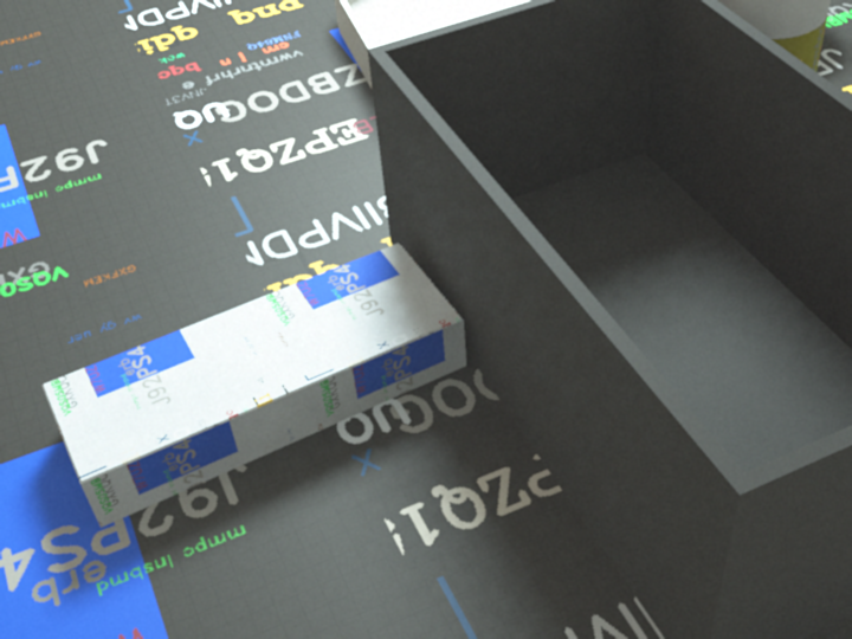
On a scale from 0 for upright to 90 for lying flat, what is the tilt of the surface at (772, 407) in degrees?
Approx. 90 degrees.

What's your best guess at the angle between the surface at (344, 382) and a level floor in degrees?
Approx. 90 degrees.

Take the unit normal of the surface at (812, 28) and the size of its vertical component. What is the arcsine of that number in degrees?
Approx. 1 degree.

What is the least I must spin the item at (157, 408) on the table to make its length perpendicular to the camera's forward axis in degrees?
Approx. 28 degrees.

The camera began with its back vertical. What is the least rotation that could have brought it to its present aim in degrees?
Approx. 44 degrees.

